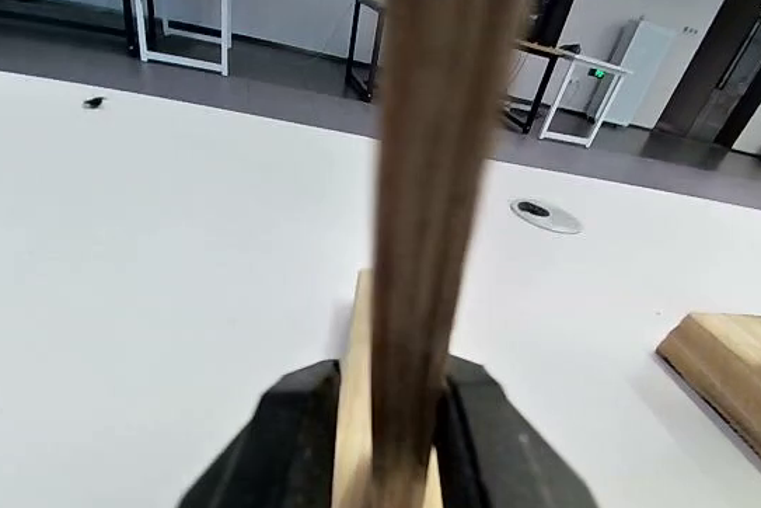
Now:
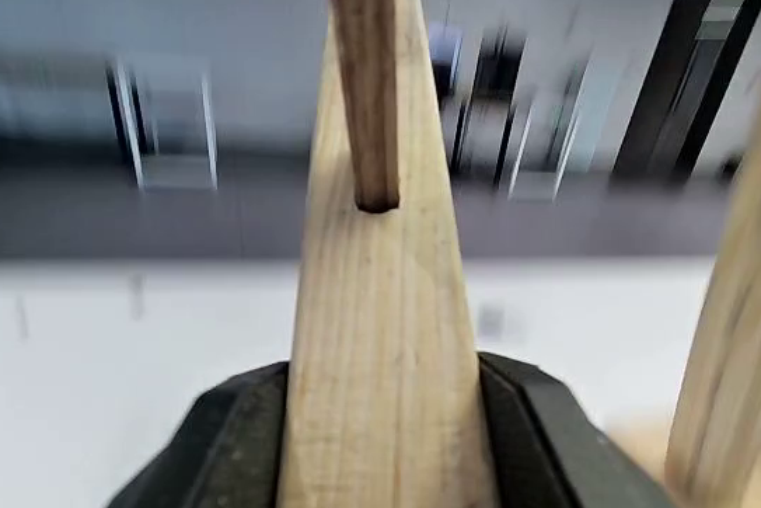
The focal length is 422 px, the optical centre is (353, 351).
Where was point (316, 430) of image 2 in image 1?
moved
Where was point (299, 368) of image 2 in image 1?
moved
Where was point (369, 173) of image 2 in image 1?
moved
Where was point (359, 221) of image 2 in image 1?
moved
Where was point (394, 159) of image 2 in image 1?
moved
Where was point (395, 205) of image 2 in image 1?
moved
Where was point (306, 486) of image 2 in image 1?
moved
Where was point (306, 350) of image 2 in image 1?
moved
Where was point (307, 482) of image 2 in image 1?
moved
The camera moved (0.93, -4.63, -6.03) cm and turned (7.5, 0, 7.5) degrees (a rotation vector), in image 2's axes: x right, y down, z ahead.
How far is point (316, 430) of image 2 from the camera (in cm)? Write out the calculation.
Match in image 1: it moved, so can't triangulate
Estimated depth ≈ 8.2 cm
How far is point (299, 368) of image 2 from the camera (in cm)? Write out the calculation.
Match in image 1: it moved, so can't triangulate
Estimated depth ≈ 8.9 cm
